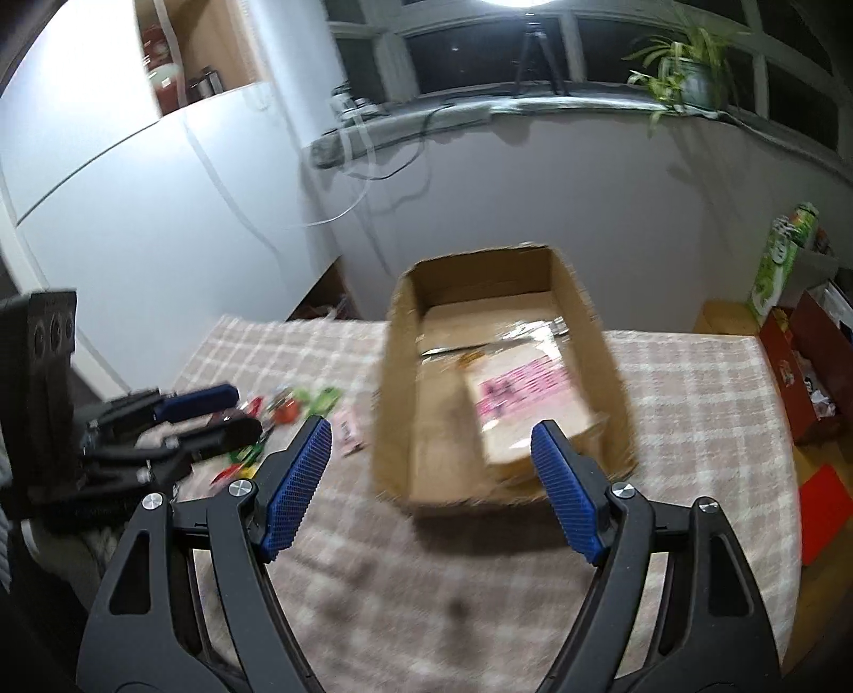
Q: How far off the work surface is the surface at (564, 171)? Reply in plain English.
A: Relative to the work surface, the height of the surface at (564, 171) is 4.4 cm.
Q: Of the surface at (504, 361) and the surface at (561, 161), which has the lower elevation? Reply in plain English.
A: Of the surface at (504, 361) and the surface at (561, 161), the surface at (504, 361) is lower.
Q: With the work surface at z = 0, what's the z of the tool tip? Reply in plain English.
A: The fingertips are 12.4 cm off the work surface.
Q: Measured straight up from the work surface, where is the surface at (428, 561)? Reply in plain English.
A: The surface at (428, 561) is 0.0 cm above the work surface.
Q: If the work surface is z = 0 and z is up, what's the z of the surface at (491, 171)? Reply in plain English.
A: Relative to the work surface, the height of the surface at (491, 171) is 4.8 cm.
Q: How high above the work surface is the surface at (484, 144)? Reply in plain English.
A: The surface at (484, 144) is 10.3 cm above the work surface.
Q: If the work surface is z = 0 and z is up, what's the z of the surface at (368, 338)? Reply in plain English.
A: The surface at (368, 338) is 0.0 cm above the work surface.
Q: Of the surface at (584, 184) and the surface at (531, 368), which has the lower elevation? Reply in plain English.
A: The one that's lower is the surface at (584, 184).
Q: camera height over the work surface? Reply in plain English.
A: The camera is 23.8 cm above the work surface.
